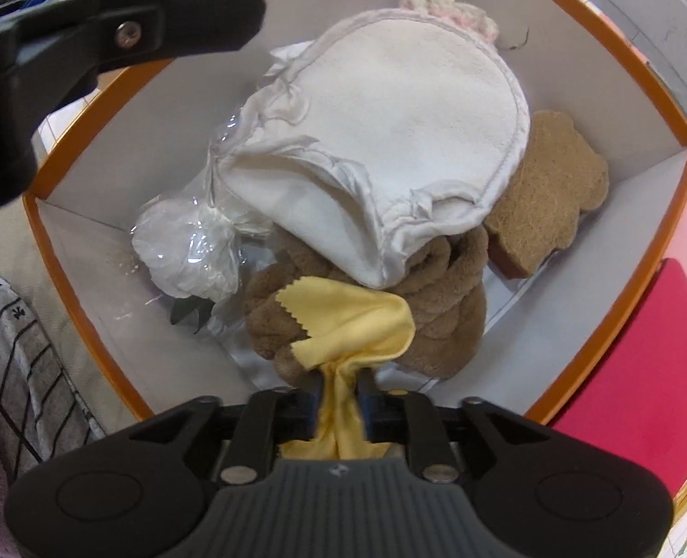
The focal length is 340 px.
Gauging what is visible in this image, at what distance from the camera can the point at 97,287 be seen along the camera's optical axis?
12.6cm

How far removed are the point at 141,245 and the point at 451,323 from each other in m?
0.171

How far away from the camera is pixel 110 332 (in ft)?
0.375

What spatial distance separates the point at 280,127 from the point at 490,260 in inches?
5.81

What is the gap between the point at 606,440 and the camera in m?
0.088

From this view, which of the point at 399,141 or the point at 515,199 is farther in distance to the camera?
the point at 515,199

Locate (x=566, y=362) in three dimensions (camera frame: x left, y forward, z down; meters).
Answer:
(-0.082, 0.105, 0.030)

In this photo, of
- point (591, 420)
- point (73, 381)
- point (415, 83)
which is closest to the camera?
point (591, 420)

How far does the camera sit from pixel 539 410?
3.79 inches

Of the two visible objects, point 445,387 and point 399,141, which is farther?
point 445,387

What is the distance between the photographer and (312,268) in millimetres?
157

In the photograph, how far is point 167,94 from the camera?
0.451 feet

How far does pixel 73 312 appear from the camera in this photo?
102mm

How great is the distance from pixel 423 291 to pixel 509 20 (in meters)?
0.193

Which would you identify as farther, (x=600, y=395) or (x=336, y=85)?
(x=336, y=85)

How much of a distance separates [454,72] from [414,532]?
193mm

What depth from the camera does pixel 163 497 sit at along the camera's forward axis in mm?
46

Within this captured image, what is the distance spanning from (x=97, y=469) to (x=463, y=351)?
17.6cm

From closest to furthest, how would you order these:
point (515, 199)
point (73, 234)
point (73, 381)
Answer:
point (73, 234)
point (515, 199)
point (73, 381)

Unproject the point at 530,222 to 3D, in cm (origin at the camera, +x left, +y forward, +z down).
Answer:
(-10.7, 17.6, -3.3)

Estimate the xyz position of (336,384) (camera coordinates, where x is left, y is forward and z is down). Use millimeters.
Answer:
(2, 107, 34)

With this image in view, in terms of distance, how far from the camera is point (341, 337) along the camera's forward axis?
0.114 meters

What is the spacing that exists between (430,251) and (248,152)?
0.302 ft
